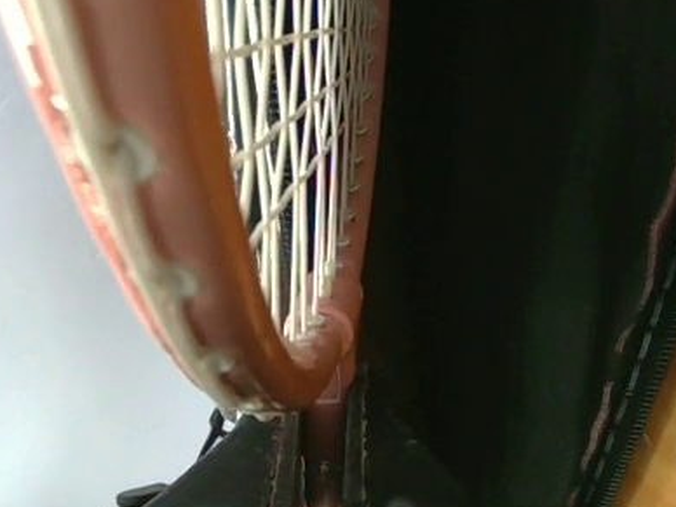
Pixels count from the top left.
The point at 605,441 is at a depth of 18cm.
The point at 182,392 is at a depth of 81cm.
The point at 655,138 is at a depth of 15cm.
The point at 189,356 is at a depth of 7cm.
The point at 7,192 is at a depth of 69cm.
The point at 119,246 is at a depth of 6cm.
